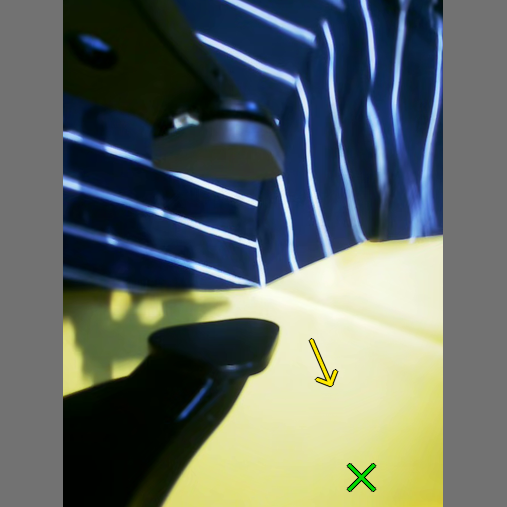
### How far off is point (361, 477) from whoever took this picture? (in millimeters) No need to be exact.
Approximately 277 mm.

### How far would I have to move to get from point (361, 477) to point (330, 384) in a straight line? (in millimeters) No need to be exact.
Approximately 103 mm.

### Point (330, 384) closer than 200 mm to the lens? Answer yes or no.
No.

